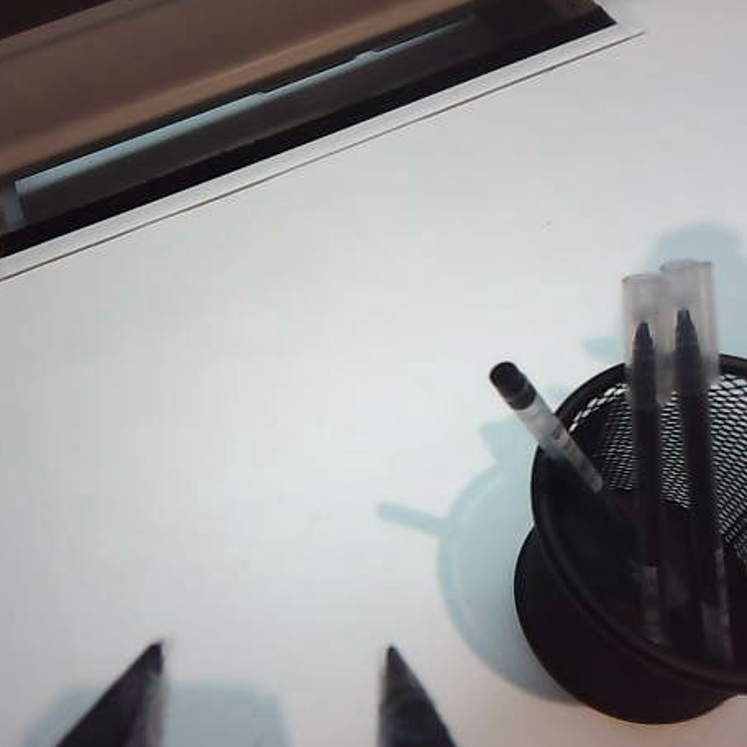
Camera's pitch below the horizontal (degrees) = 59°
